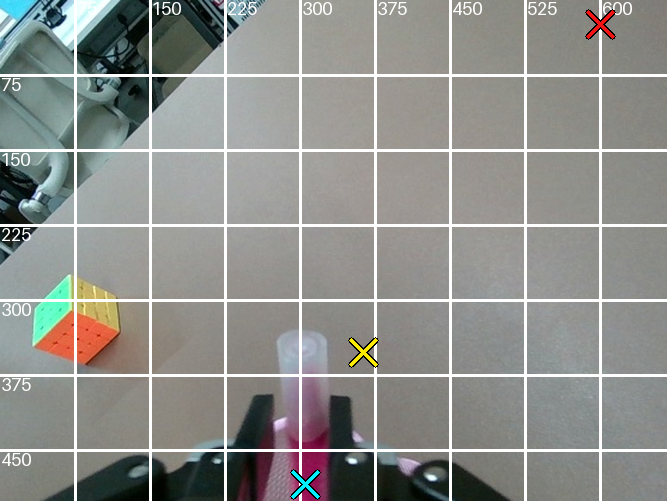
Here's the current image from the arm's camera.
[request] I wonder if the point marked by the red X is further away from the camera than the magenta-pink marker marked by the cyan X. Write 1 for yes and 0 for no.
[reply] 1
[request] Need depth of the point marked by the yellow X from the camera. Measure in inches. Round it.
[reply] 12 inches
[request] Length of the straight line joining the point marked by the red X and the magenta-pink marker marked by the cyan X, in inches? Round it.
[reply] 15 inches
